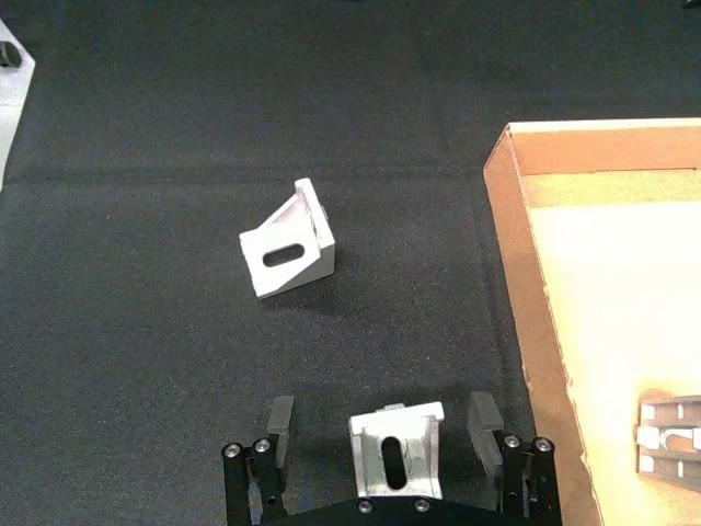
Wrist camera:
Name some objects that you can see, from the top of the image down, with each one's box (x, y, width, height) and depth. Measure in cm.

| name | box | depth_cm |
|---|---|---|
| brown cardboard box | [485, 119, 216, 407] | 24.1 |
| silver metal corner bracket | [240, 179, 95, 119] | 21.5 |
| gray metal part | [468, 392, 36, 92] | 13.1 |
| silver metal corner bracket | [349, 402, 96, 97] | 18.4 |

